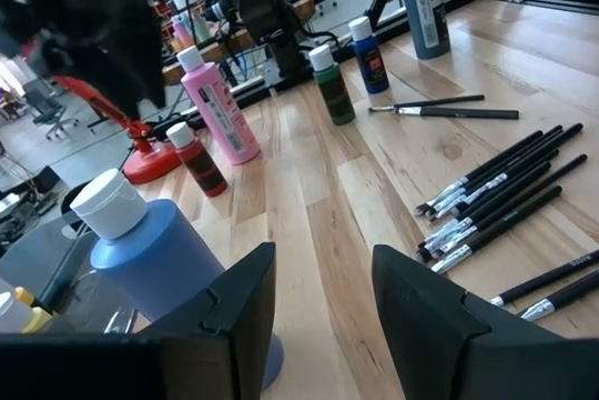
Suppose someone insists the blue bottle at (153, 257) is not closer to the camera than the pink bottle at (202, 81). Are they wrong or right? wrong
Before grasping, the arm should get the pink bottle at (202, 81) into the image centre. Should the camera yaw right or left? left
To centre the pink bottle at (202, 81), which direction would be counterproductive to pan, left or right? right
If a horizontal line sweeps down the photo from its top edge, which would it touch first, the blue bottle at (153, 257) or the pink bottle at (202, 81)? the pink bottle
